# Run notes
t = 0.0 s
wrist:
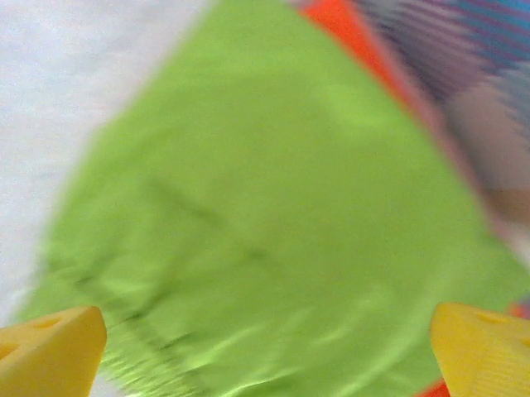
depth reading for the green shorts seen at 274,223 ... 220 mm
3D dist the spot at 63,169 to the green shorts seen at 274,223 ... 235 mm
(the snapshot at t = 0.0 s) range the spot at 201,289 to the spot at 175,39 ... 230 mm
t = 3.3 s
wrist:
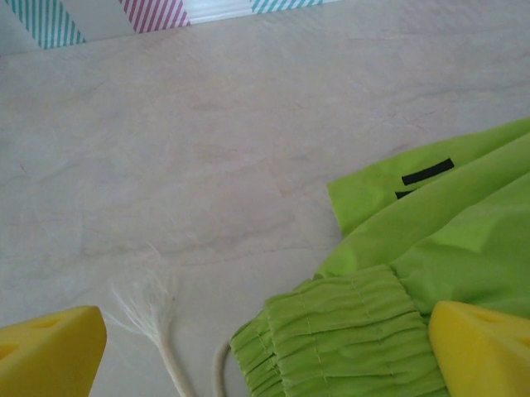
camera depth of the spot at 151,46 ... 423 mm
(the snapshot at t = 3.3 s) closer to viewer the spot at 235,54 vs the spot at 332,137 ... the spot at 332,137
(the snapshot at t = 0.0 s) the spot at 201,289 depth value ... 225 mm
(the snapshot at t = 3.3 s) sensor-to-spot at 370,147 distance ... 231 mm
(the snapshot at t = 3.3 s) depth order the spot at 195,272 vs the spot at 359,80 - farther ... the spot at 359,80
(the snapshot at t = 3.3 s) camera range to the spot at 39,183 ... 295 mm
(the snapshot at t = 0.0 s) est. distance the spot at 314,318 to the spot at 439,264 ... 90 mm
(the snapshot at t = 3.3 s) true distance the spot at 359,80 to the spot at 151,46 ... 288 mm
